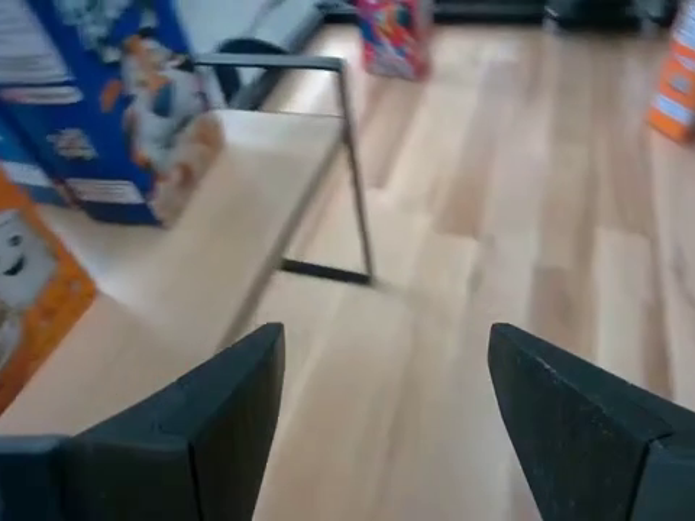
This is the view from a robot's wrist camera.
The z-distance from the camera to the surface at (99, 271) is 20.4 cm.
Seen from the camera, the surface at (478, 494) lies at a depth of 26.0 cm.
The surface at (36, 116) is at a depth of 17.7 cm.
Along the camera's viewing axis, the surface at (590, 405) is 6.8 cm out.
